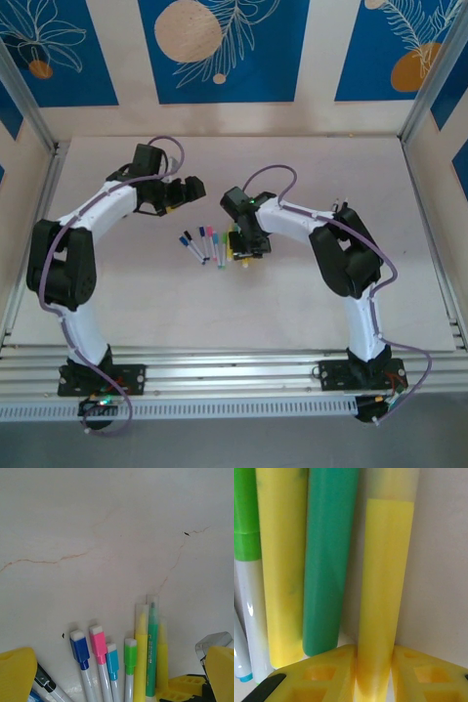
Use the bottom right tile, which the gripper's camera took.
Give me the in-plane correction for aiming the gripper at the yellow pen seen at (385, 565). You'd go 0.003 m right and 0.049 m up.
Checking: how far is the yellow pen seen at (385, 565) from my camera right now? It's roughly 0.064 m from the lens.
